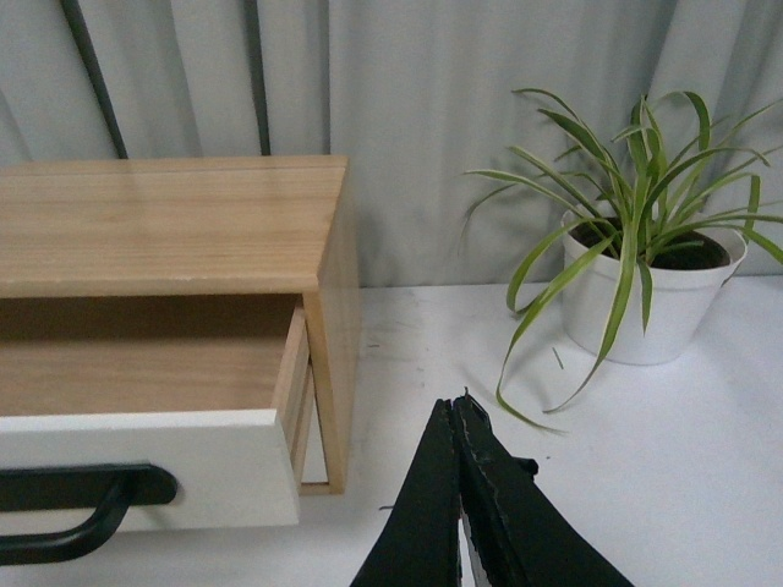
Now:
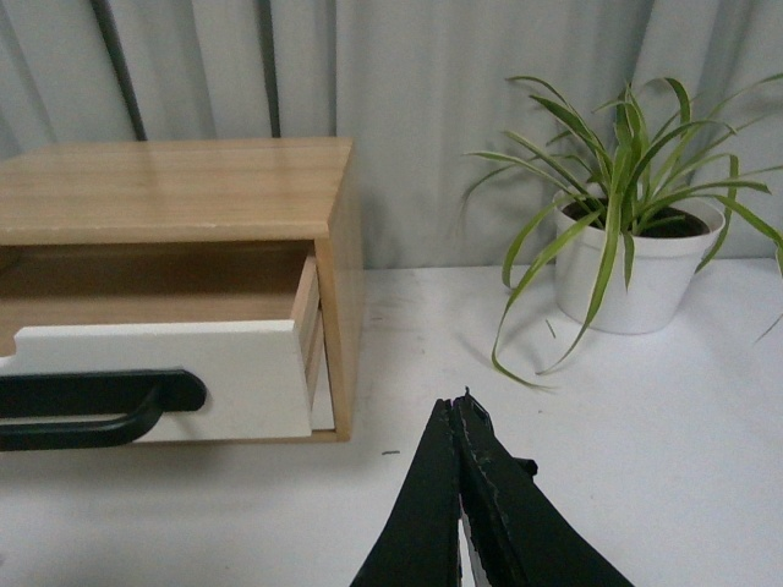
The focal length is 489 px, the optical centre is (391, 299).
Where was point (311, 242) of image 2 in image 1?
[299, 295]
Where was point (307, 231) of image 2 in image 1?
[295, 285]
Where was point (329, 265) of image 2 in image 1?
[320, 318]
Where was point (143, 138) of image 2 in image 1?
[123, 155]
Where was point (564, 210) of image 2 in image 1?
[573, 233]
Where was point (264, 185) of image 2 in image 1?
[250, 220]
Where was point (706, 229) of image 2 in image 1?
[726, 256]
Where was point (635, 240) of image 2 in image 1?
[652, 272]
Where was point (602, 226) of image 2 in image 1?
[616, 256]
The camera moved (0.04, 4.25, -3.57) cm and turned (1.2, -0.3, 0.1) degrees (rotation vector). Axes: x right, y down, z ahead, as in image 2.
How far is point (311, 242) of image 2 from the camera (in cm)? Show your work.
Same point in image 1: (299, 295)
Lens distortion: small
Corrected for the turn = (299, 295) rotated by (-1.2, 0.3, -0.1) degrees = (302, 305)
Shift in y = 305 - 242 = 63 px
Pixels from centre = 305 - 299 = 6 px
Depth = (focal length * move down - pixels from centre * move ahead) / shift = (489 * 4.25 - 6 * (-3.57)) / 63 = (2078.25 - (-21.42)) / 63 = 2099.67 / 63 = 33.3 cm
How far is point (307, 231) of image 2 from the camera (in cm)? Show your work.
Same point in image 1: (295, 285)
Lens distortion: small
Corrected for the turn = (295, 285) rotated by (-1.2, 0.3, -0.1) degrees = (298, 295)
Shift in y = 295 - 231 = 64 px
Pixels from centre = 295 - 299 = -4 px
Depth = (focal length * move down - pixels from centre * move ahead) / shift = (489 * 4.25 - (-4) * (-3.57)) / 64 = (2078.25 - 14.28) / 64 = 2063.97 / 64 = 32.2 cm
